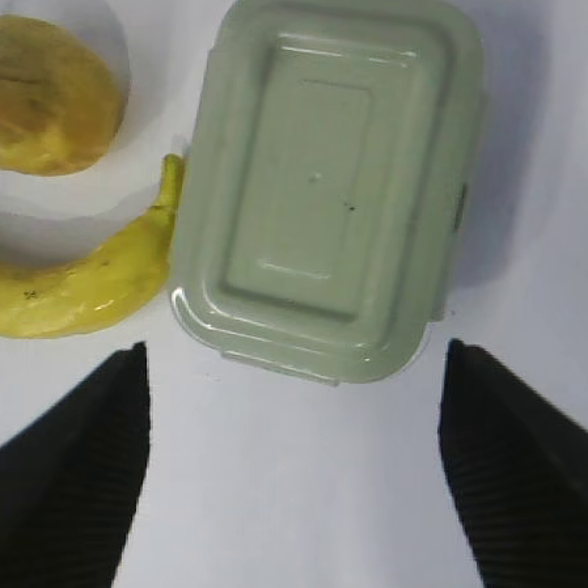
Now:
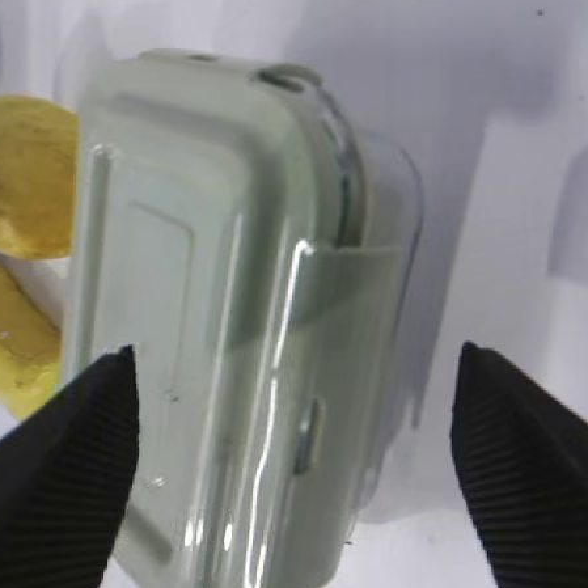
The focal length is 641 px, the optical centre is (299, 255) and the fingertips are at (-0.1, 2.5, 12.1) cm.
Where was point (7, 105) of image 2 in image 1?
[32, 24]
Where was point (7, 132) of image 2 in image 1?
[48, 46]
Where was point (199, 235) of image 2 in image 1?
[380, 92]
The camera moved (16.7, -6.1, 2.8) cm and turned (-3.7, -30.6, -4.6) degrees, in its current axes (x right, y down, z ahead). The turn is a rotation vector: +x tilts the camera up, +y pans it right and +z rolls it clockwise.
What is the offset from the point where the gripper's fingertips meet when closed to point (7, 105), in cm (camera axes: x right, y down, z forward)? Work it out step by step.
Match in image 1: (32, 24)
Lens distortion: small
With the camera's turn undone = (32, 24) rotated by (3.7, 30.6, 4.6) degrees = (407, -15)
Shift in x = 407 - 7 = 400 px
Pixels from centre = 407 - 299 = 108 px
Depth = (focal length × move right - pixels from centre × move ahead) / shift = (641 × 16.7 - 108 × 2.8) / 400 = (10704.7 - 302.4) / 400 = 10402.3 / 400 = 26.0 cm
Right of the camera ≈ -11.7 cm
Down from the camera ≈ -6.0 cm
From the fingertips = (right, down, depth) - fingertips = (-11.7, -6.0, 26.0) - (-0.1, 2.5, 12.1) = (-11.6, -8.5, 13.9) cm
Between the fingers? no
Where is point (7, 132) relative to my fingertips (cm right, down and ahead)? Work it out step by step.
Match in image 1: (48, 46)
Lens distortion: small
With the camera's turn undone = (48, 46) rotated by (3.7, 30.6, 4.6) degrees = (420, 5)
Shift in x = 420 - 7 = 413 px
Pixels from centre = 420 - 299 = 121 px
Depth = (focal length × move right - pixels from centre × move ahead) / shift = (641 × 16.7 - 121 × 2.8) / 413 = (10704.7 - 338.8) / 413 = 10365.9 / 413 = 25.1 cm
Right of the camera = (x - centre x) × depth / focal length = (7 - 299) × 25.1 / 641 = -11.4 cm
Down from the camera = (y - centre y) × depth / focal length = (132 - 255) × 25.1 / 641 = -4.8 cm
From the fingertips = (right, down, depth) - fingertips = (-11.4, -4.8, 25.1) - (-0.1, 2.5, 12.1) = (-11.3, -7.3, 13.0) cm
Between the fingers? no
